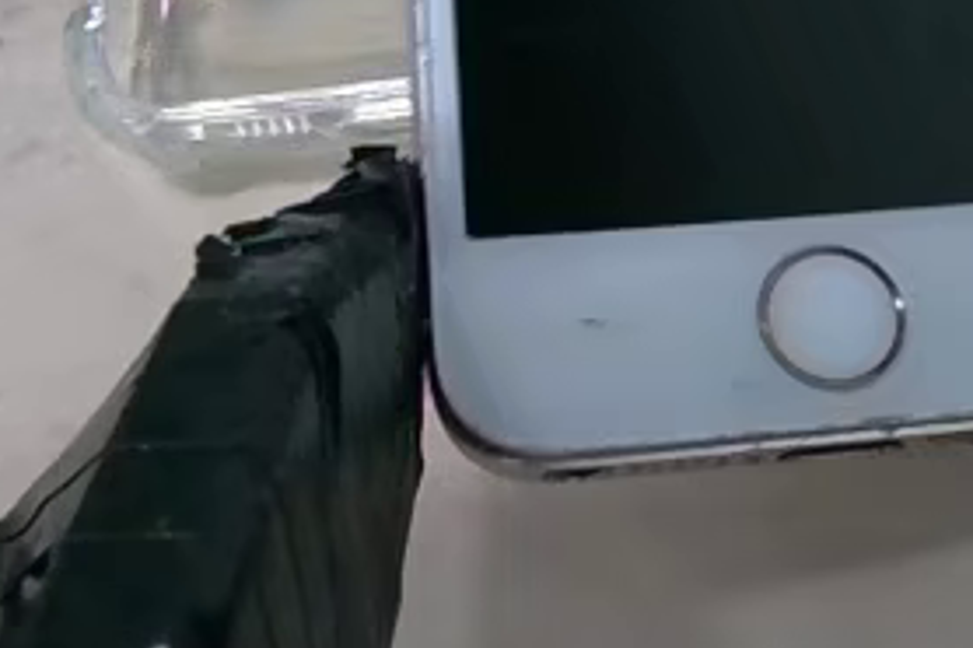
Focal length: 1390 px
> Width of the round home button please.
10 millimetres
